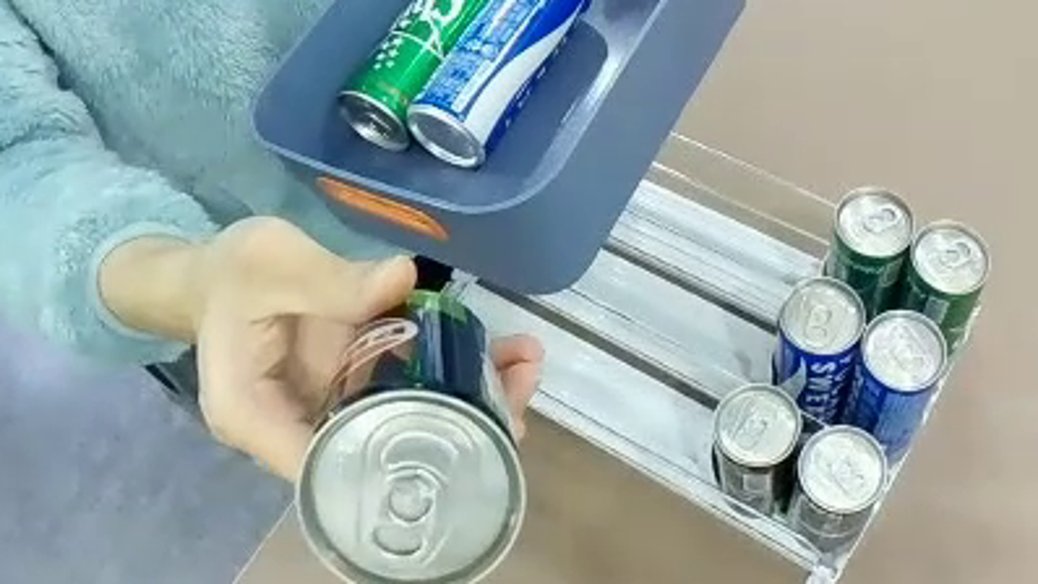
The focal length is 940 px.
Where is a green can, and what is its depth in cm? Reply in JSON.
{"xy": [374, 97], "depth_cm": 51.3}
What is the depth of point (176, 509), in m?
1.816
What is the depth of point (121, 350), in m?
0.438
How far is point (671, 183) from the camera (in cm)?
74.2
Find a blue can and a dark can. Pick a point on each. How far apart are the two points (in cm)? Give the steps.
Blue can: at (462, 116), depth ≈ 48.7 cm
Dark can: at (757, 418), depth ≈ 52.4 cm
Difference in the image plane ≈ 23.7 cm
Depth difference = 52.4 − 48.7 = 3.7 cm
Distance = √(difference in the image plane² + depth difference²) = √(23.7² + 3.7²) = 24.0 cm
